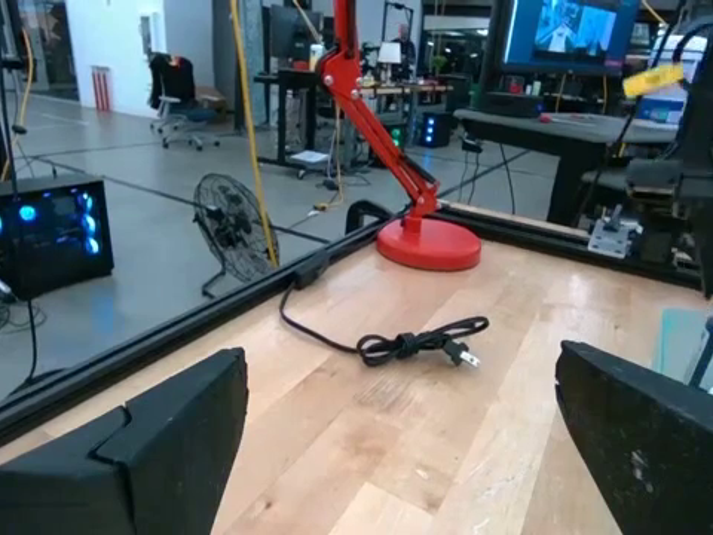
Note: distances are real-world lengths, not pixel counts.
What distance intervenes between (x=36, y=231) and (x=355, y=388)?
2.259 m

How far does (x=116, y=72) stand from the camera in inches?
205.78

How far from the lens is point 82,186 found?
225.1cm

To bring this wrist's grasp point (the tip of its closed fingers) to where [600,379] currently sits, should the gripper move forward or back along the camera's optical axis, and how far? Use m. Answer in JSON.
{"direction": "back", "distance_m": 0.021}

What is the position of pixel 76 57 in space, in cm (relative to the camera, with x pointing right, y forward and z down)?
(-302.6, 515.3, -227.1)

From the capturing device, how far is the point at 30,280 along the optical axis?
2158 mm

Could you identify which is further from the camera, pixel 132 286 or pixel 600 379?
pixel 132 286

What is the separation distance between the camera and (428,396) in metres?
0.406

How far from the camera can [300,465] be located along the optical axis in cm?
32.6

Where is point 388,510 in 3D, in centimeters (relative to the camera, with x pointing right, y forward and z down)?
(2.0, 29.9, 15.2)

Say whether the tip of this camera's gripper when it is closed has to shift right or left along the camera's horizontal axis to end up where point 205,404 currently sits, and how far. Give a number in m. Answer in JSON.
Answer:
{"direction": "left", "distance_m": 0.035}

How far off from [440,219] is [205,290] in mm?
1730

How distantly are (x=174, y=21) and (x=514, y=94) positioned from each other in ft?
16.360

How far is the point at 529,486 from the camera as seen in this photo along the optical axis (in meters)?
0.330

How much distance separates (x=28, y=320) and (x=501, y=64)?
200.7 centimetres

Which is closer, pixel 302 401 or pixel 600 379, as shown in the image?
pixel 600 379

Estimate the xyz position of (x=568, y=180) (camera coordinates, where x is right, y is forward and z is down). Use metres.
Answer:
(0.504, 1.144, -0.207)

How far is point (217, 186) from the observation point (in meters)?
2.323

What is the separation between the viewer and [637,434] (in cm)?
7.9

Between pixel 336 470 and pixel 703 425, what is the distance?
289 millimetres

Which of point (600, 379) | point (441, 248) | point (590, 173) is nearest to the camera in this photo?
point (600, 379)

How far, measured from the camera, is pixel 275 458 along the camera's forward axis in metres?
0.331

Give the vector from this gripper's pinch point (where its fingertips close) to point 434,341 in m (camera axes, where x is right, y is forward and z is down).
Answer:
(0.062, 0.336, 0.048)

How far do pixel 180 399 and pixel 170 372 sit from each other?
35.8 centimetres

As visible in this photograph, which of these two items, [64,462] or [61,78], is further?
[61,78]

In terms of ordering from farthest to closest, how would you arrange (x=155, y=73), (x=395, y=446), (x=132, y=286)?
(x=155, y=73)
(x=132, y=286)
(x=395, y=446)

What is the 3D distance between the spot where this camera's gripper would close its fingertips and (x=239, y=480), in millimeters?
247
